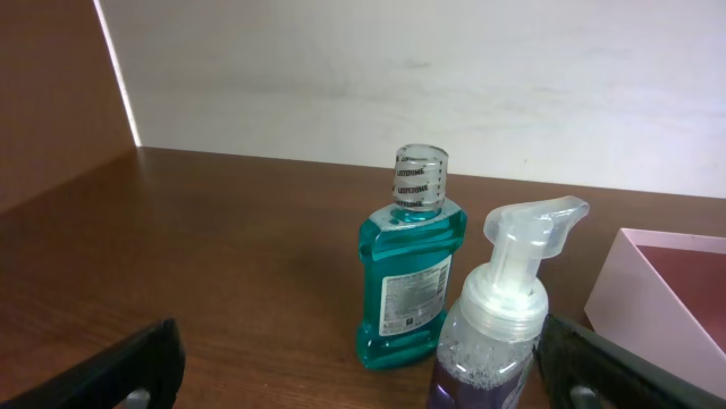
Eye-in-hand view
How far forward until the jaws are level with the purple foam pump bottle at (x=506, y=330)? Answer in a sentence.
Measured along the approach axis, the fingertips are short of the purple foam pump bottle at (x=506, y=330) by 5.8 cm.
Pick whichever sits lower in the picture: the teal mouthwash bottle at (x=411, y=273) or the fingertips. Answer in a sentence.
The fingertips are lower in the picture.
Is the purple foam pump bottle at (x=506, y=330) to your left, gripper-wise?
no
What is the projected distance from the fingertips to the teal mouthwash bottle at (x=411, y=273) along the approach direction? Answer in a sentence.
Projected onto the approach axis, the distance from the fingertips to the teal mouthwash bottle at (x=411, y=273) comes to 12.7 cm.
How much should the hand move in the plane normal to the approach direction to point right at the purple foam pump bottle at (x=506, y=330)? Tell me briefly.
Move 6.7 cm to the right and 5.6 cm down.
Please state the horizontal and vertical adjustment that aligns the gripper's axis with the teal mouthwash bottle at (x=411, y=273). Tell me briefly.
It's 3.1 cm to the right and 7.4 cm down.
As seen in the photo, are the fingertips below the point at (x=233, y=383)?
No.
